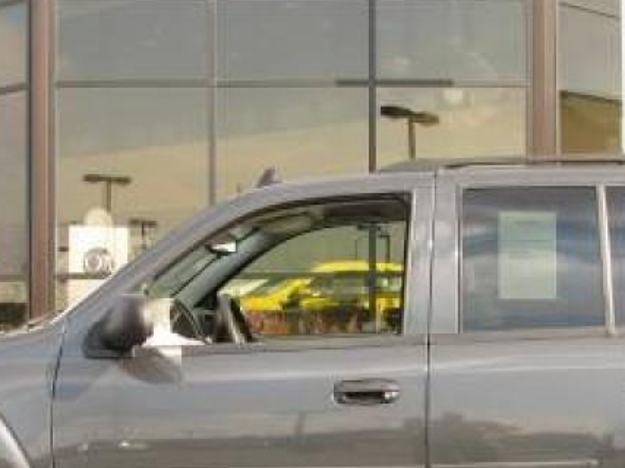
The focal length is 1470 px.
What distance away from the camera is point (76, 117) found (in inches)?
625

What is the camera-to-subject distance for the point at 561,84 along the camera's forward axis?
16.1 metres

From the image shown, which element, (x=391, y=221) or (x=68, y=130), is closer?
(x=391, y=221)

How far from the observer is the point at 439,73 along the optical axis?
16.0 m

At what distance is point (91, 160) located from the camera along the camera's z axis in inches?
623

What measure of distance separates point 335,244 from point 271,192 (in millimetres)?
365

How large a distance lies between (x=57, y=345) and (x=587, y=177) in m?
1.95

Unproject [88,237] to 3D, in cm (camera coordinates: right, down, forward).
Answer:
(-238, 5, 1575)

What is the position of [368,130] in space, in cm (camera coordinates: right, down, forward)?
(60, -111, 1588)

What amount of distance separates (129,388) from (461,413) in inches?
44.6

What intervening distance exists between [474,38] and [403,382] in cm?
1156

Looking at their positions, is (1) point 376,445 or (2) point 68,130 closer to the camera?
(1) point 376,445

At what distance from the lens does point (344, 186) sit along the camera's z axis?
531 cm

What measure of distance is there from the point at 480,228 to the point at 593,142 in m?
11.7

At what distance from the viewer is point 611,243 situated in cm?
509

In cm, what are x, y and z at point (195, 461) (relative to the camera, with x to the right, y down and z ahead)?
(-39, 76, 490)

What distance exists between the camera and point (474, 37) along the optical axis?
1604 centimetres

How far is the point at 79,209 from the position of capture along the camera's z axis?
51.8 ft

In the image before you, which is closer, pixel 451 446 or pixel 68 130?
pixel 451 446

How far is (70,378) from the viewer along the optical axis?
16.5ft

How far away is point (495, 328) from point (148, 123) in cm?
1126
